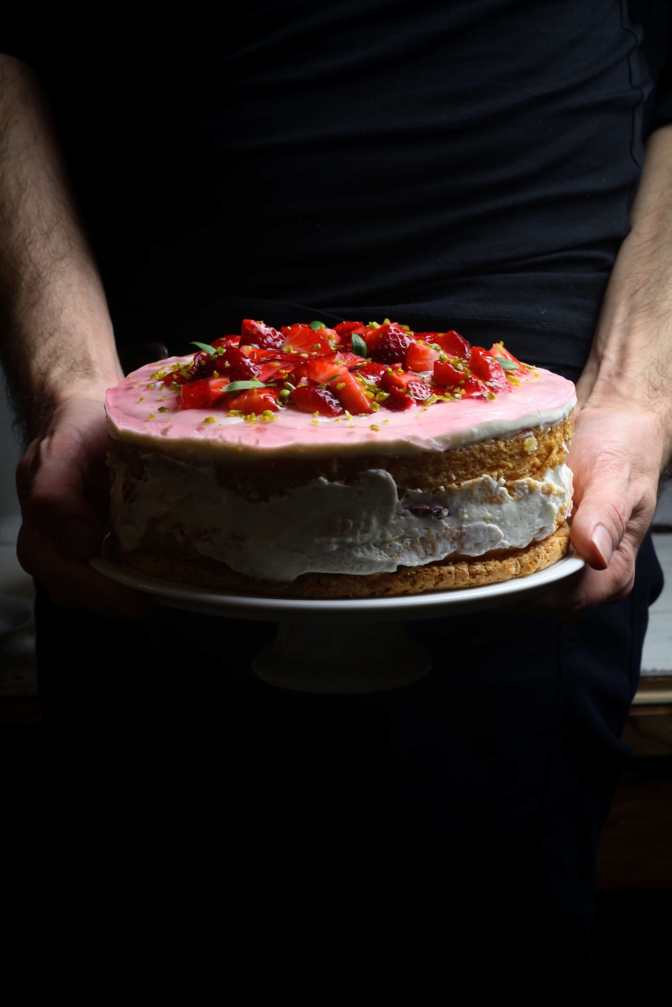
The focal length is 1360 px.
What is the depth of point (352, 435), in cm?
72.1
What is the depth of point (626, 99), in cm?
98.1
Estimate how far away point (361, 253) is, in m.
0.937
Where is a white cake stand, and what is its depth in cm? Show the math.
Position in the image: (337, 624)
Edge pixels: (91, 564), (574, 572)
Apparent span = √((574 - 91)² + (572 - 564)²) = 483 px
Real span ≈ 28.6 cm
Distance = focal length · real span / apparent span = 1360 · 28.6 / 483 = 80.5 cm
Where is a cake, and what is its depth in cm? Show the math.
Position in the image: (339, 464)
Edge pixels: (110, 464), (565, 464)
Apparent span = 565 - 110 = 455 px
Real span ≈ 25.4 cm
Distance = focal length · real span / apparent span = 1360 · 25.4 / 455 = 75.9 cm
